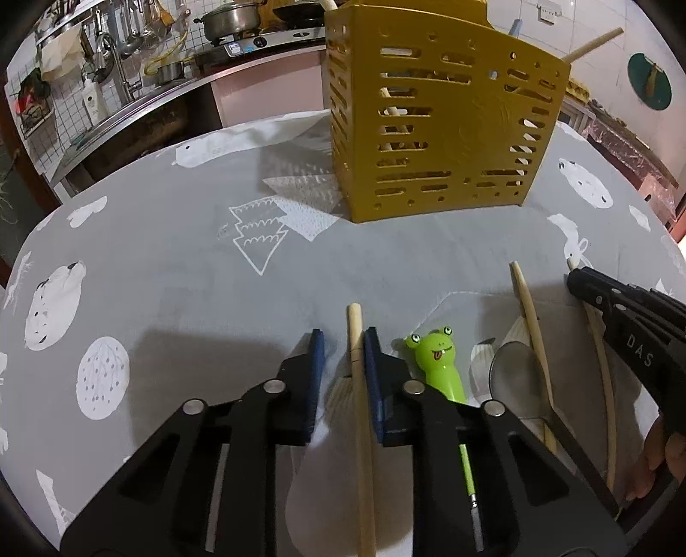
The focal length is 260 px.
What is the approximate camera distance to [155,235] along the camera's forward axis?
165 millimetres

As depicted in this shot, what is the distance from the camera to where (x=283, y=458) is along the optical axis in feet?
0.30

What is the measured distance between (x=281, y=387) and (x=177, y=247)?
13.6cm

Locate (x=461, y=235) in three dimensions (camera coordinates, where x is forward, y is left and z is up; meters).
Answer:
(0.159, -0.076, 0.024)

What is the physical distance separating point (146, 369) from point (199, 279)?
0.210ft

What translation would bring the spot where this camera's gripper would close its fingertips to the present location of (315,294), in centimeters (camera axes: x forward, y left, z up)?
(0.6, 1.4, 2.4)

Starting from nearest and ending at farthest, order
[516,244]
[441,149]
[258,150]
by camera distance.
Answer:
[441,149]
[516,244]
[258,150]

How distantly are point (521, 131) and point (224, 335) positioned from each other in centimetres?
21.4

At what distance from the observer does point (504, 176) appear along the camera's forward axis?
0.15 metres

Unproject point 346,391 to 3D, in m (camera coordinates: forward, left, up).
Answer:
(0.109, -0.002, -0.052)

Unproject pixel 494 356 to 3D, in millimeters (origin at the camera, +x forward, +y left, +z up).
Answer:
(113, -76, -42)

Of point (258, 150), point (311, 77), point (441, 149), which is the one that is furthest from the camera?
point (311, 77)

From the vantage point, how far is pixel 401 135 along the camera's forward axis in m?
0.12

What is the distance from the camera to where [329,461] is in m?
0.09

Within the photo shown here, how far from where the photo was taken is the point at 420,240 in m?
0.16

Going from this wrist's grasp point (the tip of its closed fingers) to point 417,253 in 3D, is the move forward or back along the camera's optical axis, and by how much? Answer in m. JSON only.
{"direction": "forward", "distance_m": 0.020}

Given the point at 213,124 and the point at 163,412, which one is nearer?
the point at 163,412

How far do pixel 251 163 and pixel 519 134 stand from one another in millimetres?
209

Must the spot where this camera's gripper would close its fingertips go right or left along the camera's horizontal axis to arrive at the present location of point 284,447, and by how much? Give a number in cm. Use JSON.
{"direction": "left", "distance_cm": 2.5}

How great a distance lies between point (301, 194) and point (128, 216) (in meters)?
0.17

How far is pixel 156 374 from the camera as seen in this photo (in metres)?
0.11

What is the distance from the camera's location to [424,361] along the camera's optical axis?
4.19 inches

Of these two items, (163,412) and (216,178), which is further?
(216,178)

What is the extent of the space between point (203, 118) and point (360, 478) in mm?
1076

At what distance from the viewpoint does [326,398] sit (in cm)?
10.7

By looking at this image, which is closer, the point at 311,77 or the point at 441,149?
the point at 441,149

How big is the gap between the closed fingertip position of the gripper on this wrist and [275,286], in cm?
4.6
